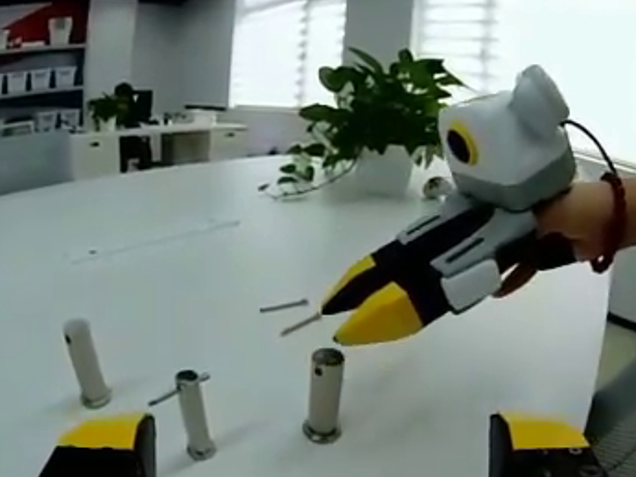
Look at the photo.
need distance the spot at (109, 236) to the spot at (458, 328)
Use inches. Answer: Approximately 20.3 in.
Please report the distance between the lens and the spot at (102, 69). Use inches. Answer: About 175.7 in from the camera.
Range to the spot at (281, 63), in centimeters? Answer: The camera is 369.3 cm from the spot at (281, 63).
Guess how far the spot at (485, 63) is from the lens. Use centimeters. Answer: Estimated at 223.6 cm.
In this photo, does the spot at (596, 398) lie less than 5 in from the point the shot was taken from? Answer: No
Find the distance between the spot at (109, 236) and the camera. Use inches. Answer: I'd say 21.9 in.
